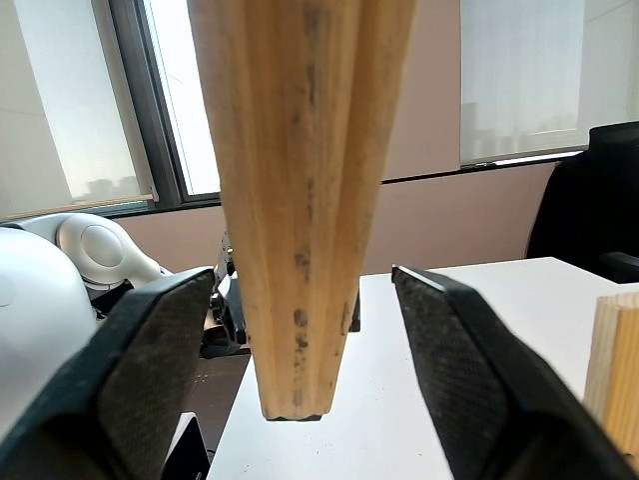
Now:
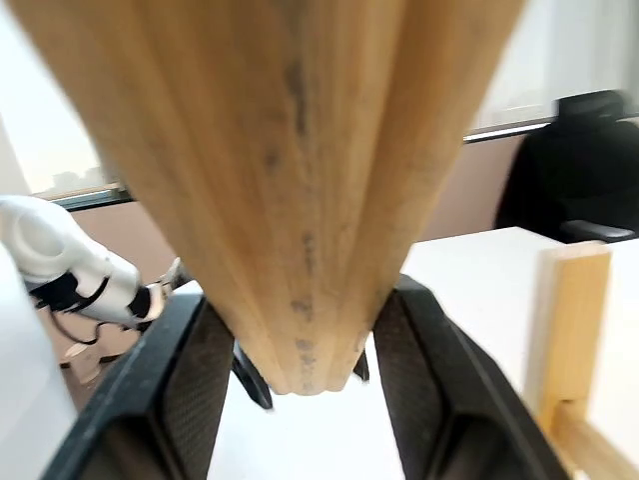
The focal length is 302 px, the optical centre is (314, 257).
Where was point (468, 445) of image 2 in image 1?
on the gripper
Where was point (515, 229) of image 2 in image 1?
[549, 259]
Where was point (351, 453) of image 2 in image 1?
out of view
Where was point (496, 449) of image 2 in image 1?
on the gripper
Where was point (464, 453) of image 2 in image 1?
on the gripper
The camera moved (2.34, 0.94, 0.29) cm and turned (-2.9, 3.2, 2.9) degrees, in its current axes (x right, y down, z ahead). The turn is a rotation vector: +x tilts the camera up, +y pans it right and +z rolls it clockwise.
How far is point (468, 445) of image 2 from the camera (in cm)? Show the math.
Same point in image 1: it moves with the camera, so can't triangulate
Depth ≈ 5.4 cm
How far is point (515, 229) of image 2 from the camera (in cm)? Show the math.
Same point in image 1: (549, 259)
Lens distortion: small
Corrected for the turn = (549, 259) rotated by (2.9, -3.2, -2.9) degrees = (523, 233)
Shift in x = 523 - 515 = 8 px, too small to triangulate
Depth ≈ 79.0 cm
